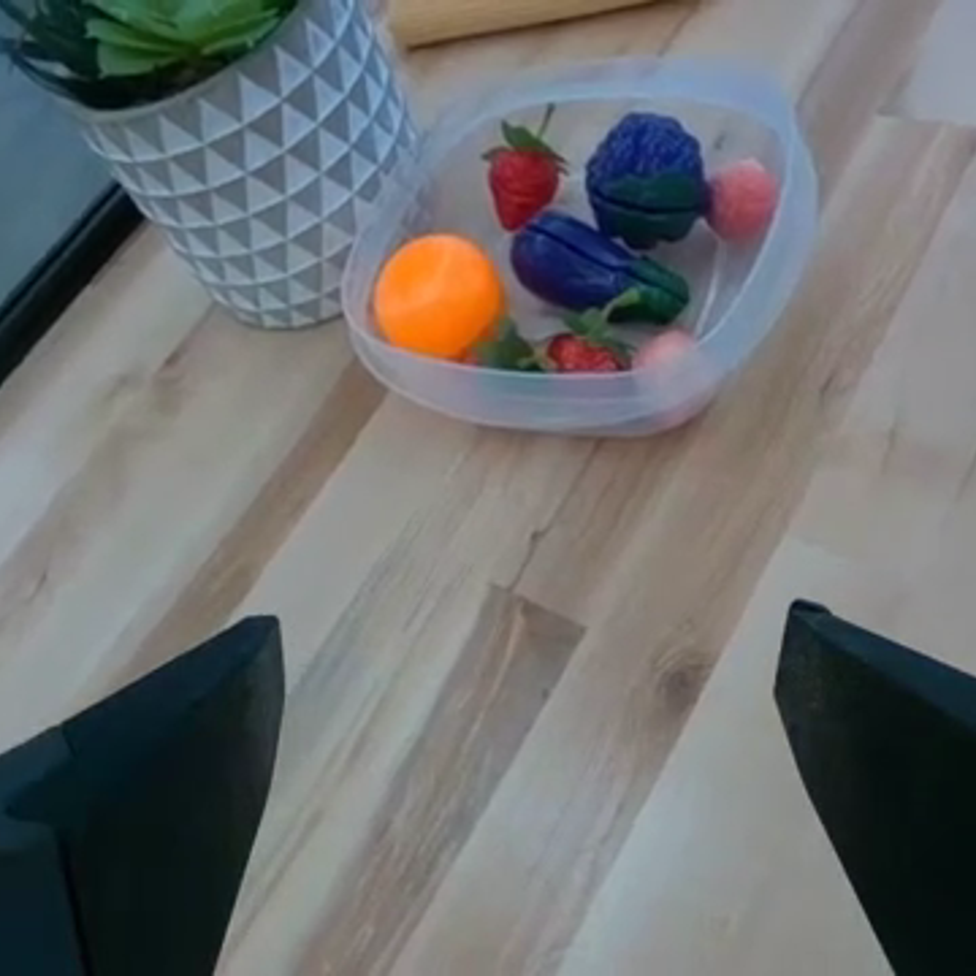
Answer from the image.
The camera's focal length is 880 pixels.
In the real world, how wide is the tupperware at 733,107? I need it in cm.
17.8 centimeters.
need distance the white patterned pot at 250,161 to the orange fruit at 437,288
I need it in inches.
3.6 inches.
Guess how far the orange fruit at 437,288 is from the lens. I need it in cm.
33.8 centimeters.
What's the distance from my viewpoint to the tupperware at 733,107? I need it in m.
0.337 meters.
